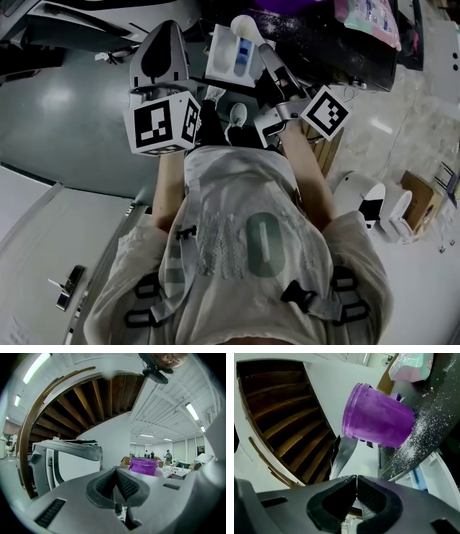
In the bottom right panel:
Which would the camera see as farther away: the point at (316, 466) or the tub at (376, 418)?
point at (316, 466)

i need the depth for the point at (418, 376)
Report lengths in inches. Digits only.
4.2

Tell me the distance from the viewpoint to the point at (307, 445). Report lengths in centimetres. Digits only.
133.8

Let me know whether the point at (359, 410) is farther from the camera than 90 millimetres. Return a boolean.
true

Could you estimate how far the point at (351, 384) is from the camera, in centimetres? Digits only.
122.7

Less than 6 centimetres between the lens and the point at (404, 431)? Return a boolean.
false

